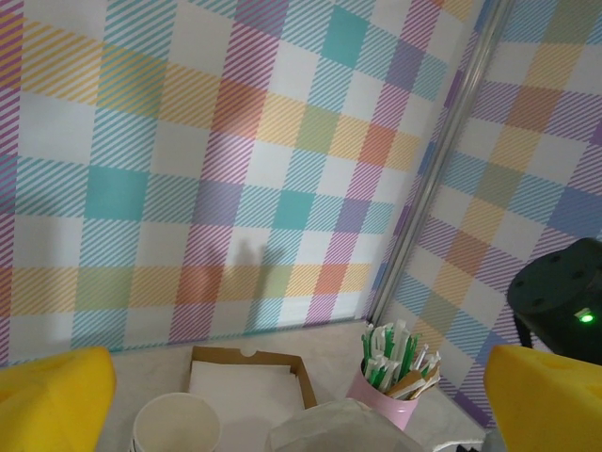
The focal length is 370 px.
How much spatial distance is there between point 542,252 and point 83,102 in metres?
0.89

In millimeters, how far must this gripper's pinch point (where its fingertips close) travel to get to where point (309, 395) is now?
621

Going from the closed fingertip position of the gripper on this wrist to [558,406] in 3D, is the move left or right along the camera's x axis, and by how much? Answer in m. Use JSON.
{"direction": "right", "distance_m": 0.048}

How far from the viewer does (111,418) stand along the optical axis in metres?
0.56

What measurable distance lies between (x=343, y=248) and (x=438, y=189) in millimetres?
302

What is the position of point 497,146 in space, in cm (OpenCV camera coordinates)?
(47.2, -18.9, 85.8)

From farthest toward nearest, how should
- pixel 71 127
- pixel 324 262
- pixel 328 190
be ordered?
pixel 324 262 → pixel 328 190 → pixel 71 127

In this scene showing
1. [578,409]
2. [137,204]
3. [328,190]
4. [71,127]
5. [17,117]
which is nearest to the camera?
[578,409]

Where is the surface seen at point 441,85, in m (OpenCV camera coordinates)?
(0.351, -0.341, 0.882)

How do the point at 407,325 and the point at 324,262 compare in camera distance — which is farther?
the point at 407,325

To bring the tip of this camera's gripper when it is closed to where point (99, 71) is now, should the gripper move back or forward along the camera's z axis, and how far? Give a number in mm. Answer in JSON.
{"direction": "forward", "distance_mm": 420}

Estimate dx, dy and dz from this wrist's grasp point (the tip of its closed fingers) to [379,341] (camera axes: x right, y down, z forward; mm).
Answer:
(137, 151, 511)

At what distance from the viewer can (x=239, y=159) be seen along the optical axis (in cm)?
68.2

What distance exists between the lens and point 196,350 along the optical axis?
663 mm

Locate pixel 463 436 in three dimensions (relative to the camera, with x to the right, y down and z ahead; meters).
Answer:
(0.335, 0.418, 0.731)

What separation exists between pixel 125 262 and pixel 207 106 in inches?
11.97

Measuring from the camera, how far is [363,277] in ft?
3.37

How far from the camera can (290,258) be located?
85.1cm

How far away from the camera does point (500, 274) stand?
2.738 ft

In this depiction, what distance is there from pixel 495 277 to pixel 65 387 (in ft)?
3.04

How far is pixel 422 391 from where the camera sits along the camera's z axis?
1.808ft

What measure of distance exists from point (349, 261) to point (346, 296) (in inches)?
4.52

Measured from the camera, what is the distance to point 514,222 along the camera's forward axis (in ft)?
2.68

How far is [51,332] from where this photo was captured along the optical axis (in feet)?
2.05

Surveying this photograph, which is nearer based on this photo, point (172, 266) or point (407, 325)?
point (172, 266)

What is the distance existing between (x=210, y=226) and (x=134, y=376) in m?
0.29

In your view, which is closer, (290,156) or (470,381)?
(290,156)
